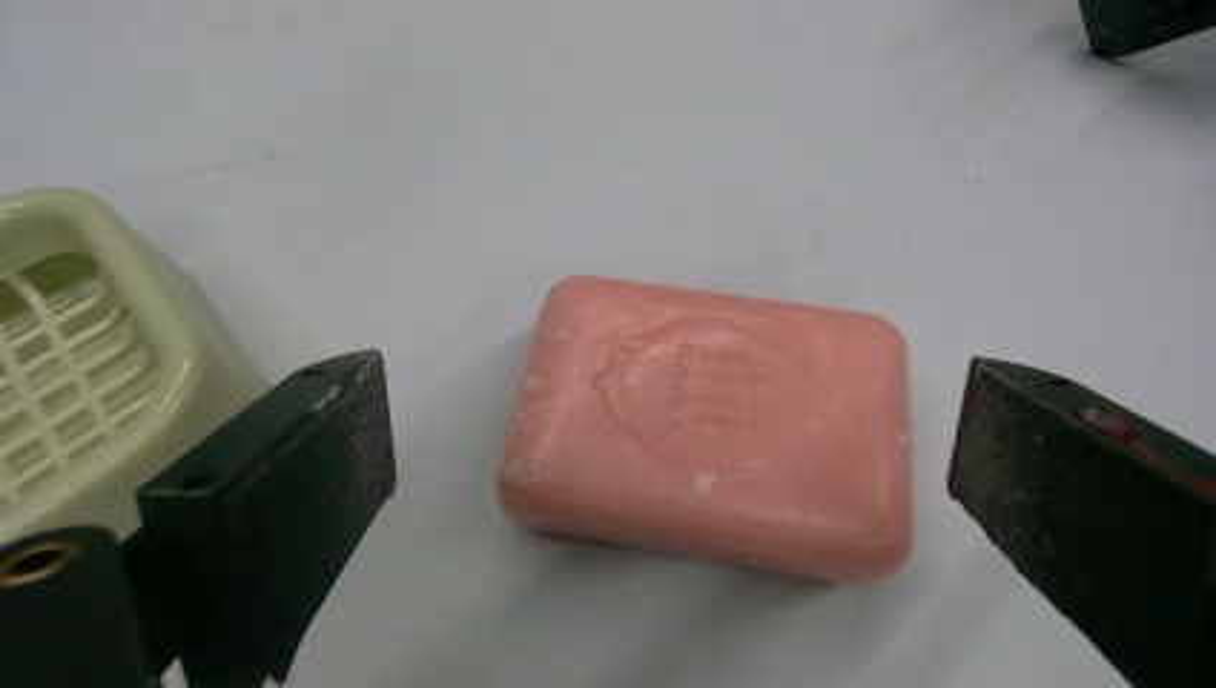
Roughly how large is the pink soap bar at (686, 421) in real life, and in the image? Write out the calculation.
True size ≈ 7.3 cm
Edge pixels: (521, 394), (911, 459)
Apparent size = √((911 − 521)² + (459 − 394)²) = 395 px
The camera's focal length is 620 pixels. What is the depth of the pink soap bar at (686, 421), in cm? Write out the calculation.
Depth = focal length × true size / apparent size = 620 × 7.3 / 395 = 11.5 cm
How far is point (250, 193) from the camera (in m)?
0.185
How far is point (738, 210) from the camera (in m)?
0.178
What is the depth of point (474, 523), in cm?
13.5
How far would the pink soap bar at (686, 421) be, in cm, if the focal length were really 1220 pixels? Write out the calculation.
Depth = focal length × true size / apparent size = 1220 × 7.3 / 395 = 22.5 cm
